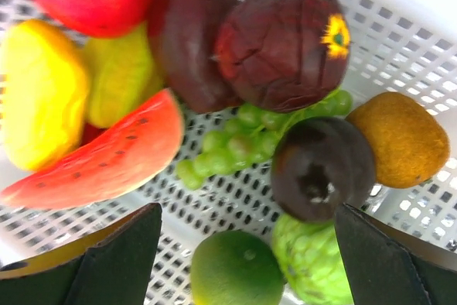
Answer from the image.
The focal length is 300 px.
**Question:** If the gripper ignored the item closer to the image's top edge, which of the dark purple fruit at (323, 158) or the maroon fruit at (284, 40) would it pick?
**Answer:** The dark purple fruit.

**Question:** Suppose two copies of the dark purple fruit at (323, 158) slid sideways at the same speed in opposite directions. Which way, right or left, is the one that exits the photo last going?
**Answer:** Left.

